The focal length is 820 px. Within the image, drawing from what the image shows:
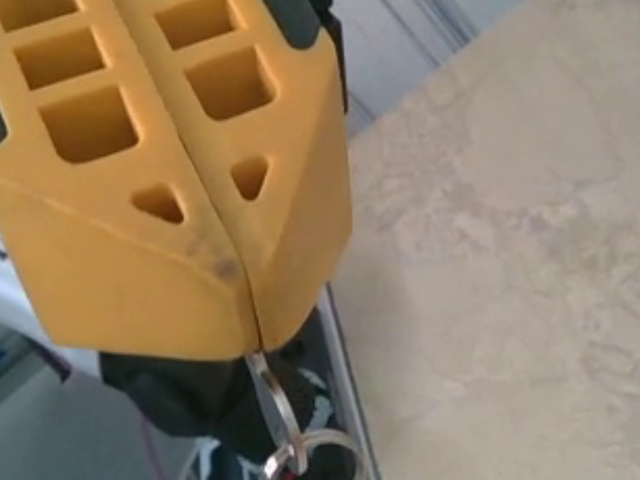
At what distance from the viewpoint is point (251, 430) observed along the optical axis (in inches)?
18.12

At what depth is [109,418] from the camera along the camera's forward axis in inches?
26.94

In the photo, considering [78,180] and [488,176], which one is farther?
[488,176]

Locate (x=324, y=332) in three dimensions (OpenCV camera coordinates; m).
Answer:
(0.002, 0.063, 0.556)

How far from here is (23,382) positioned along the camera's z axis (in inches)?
33.72

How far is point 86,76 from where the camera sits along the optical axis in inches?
4.06

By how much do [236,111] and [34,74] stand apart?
0.027m

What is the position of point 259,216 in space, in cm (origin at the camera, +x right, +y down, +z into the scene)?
(-0.7, -0.3, 9.7)

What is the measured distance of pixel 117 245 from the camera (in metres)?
0.094

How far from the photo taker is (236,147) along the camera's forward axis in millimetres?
101

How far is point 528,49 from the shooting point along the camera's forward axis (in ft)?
1.966

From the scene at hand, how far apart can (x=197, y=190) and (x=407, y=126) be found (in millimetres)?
562

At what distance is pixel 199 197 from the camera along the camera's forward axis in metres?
0.096

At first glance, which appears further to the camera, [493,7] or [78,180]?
[493,7]

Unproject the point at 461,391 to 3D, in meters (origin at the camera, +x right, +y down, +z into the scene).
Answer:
(0.076, 0.081, 0.446)

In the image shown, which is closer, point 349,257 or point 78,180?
point 78,180

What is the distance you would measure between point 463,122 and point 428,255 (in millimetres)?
121

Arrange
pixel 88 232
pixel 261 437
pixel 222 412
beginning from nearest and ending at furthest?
1. pixel 88 232
2. pixel 222 412
3. pixel 261 437

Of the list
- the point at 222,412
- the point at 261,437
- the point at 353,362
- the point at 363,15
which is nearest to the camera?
the point at 222,412

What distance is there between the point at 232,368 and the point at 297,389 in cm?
5.9

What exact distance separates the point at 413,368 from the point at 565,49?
9.85 inches

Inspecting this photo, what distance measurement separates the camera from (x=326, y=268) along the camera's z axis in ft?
0.373
